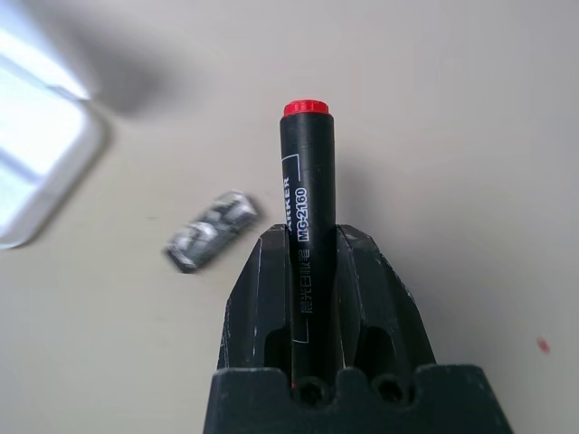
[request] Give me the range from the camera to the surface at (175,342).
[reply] 167 mm
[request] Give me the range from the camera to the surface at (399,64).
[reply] 190 mm
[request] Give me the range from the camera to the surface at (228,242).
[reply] 176 mm
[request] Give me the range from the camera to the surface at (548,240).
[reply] 165 mm
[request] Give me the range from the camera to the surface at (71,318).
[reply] 172 mm
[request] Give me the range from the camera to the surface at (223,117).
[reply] 191 mm
